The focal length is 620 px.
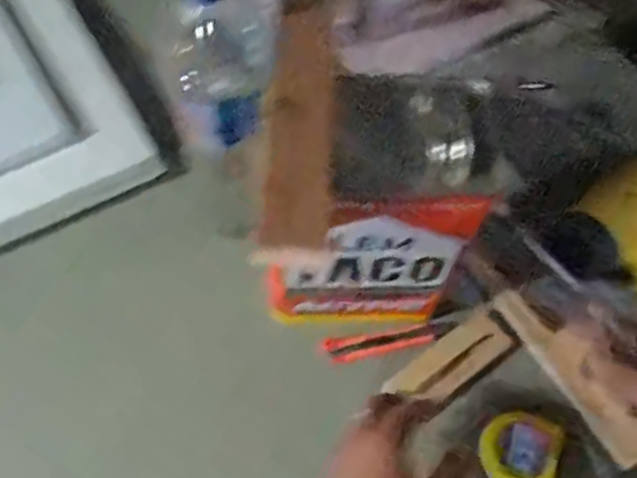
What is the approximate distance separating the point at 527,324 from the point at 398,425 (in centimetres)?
22.0

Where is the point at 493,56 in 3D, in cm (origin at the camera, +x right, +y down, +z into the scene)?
(23.0, -23.9, 81.7)

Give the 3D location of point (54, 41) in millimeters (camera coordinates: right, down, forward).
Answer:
(-326, -244, 768)

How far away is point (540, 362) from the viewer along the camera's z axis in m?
0.591

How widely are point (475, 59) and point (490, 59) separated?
21 mm

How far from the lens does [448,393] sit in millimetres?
603

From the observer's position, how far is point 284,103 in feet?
1.442

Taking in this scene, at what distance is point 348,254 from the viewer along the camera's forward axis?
1.609 feet

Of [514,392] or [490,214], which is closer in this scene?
[514,392]

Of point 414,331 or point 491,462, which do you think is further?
point 414,331

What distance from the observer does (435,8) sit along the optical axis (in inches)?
32.75

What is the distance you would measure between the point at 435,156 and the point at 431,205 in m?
0.037

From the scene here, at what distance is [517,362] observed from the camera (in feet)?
1.957

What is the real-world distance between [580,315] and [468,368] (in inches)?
4.84

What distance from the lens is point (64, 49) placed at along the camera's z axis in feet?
2.522

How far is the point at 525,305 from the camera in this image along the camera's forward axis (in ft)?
2.036

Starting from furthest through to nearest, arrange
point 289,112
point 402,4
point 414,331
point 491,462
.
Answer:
1. point 402,4
2. point 414,331
3. point 491,462
4. point 289,112

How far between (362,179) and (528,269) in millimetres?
281

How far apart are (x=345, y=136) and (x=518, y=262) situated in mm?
292

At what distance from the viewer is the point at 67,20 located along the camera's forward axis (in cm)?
77.6

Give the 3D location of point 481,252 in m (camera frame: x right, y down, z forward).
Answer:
(0.169, 0.014, 0.646)

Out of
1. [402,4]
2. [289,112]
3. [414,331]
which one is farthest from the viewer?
[402,4]

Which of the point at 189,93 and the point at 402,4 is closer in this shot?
the point at 189,93
